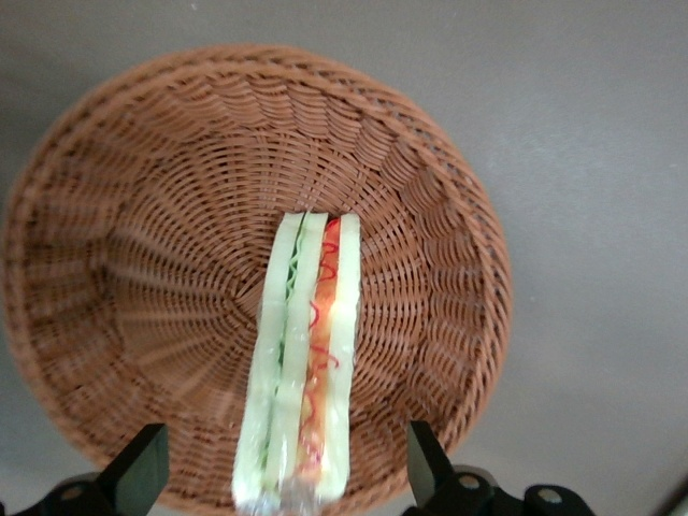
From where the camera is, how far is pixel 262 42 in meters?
0.25

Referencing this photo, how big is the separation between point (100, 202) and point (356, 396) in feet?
0.69

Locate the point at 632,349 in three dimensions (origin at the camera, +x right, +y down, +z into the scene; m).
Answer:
(0.208, 0.063, 0.301)

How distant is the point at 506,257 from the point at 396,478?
0.15 meters

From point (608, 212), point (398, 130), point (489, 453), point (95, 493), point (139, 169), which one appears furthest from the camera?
point (489, 453)

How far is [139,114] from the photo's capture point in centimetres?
22.3

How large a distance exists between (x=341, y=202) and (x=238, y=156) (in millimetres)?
69

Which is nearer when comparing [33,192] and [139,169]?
[33,192]

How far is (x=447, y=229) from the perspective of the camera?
0.24 meters

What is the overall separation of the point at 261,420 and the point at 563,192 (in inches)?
9.13

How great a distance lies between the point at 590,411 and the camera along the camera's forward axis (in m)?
0.31

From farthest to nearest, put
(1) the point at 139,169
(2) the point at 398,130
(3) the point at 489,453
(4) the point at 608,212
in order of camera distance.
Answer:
(3) the point at 489,453, (4) the point at 608,212, (1) the point at 139,169, (2) the point at 398,130

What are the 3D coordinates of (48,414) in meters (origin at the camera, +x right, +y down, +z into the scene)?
(-0.183, 0.093, 0.254)

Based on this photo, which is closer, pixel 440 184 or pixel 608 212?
pixel 440 184

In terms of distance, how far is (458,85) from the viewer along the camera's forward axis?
25.6cm

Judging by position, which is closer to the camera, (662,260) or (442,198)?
(442,198)

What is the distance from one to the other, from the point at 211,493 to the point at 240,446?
12.7 centimetres

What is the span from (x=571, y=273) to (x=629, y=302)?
0.05m

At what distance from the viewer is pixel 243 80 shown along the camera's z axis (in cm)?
21.7

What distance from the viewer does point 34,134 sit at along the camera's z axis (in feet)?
0.87

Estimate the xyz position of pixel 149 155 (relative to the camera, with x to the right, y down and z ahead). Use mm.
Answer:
(-118, -65, 249)

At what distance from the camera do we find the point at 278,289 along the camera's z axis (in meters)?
0.22

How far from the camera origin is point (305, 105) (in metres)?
0.23
